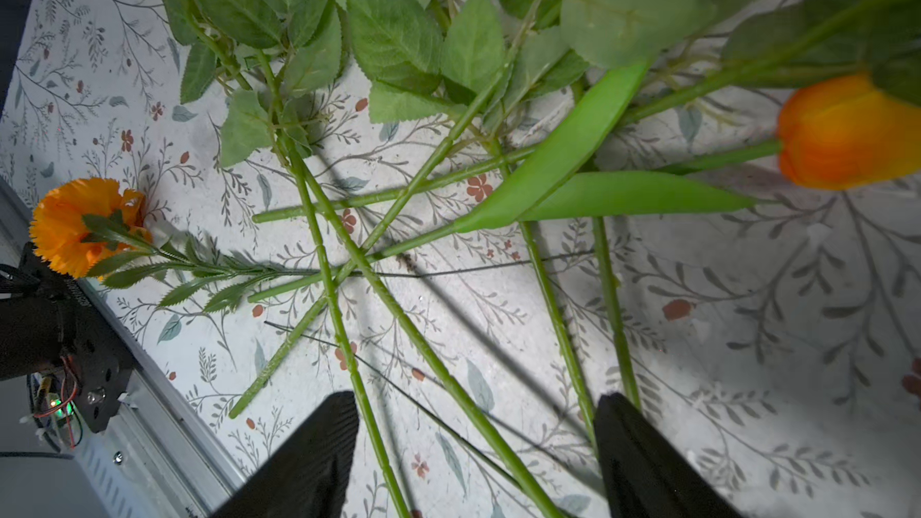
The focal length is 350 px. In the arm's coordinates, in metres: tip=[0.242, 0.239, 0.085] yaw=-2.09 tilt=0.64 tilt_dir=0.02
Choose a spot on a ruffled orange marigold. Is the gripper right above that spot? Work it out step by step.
Ruffled orange marigold: pixel (87, 197)
Where the gripper would land: (538, 339)
Error right in the image ≈ -0.312 m
Error up in the image ≈ 0.069 m
Image right, in the arm's axes = (cos(yaw), sin(yaw)) = (cos(-2.09), sin(-2.09)) = (-0.496, -0.868)
Image up, in the arm's axes = (-sin(yaw), cos(yaw)) = (0.868, -0.496)
Move = error right × image right + error up × image up = -0.312 × (-0.496, -0.868) + 0.069 × (0.868, -0.496) = (0.215, 0.237) m
New position = tip + move = (0.242, 0.239) + (0.215, 0.237) = (0.457, 0.476) m
Distance to move = √(0.215² + 0.237²) = 0.320 m
Lined up (within 0.02 m)? 0.320 ≥ 0.02, so no
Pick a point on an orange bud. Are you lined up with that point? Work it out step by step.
Orange bud: pixel (855, 137)
Where the gripper would land: (538, 339)
Error right in the image ≈ 0.102 m
Error up in the image ≈ 0.073 m
Image right, in the arm's axes = (cos(yaw), sin(yaw)) = (cos(-2.09), sin(-2.09)) = (-0.496, -0.868)
Image up, in the arm's axes = (-sin(yaw), cos(yaw)) = (0.868, -0.496)
Move = error right × image right + error up × image up = 0.102 × (-0.496, -0.868) + 0.073 × (0.868, -0.496) = (0.013, -0.125) m
New position = tip + move = (0.242, 0.239) + (0.013, -0.125) = (0.255, 0.114) m
Distance to move = √(0.013² + (-0.125)²) = 0.126 m
Lined up (within 0.02 m)? 0.126 ≥ 0.02, so no
